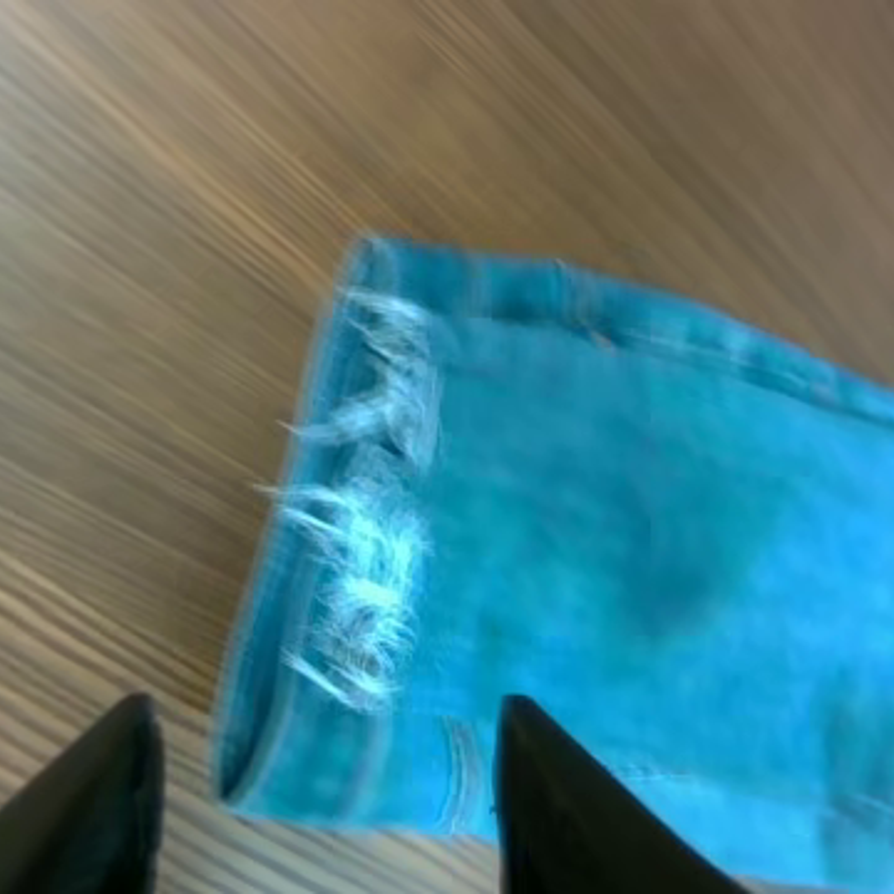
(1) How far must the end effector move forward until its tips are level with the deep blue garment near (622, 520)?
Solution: It's 21.0 cm.
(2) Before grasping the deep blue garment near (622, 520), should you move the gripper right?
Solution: Yes.
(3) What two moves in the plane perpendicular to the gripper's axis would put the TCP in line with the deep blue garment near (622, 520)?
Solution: Go 11.6 cm to the right and 9.7 cm down.
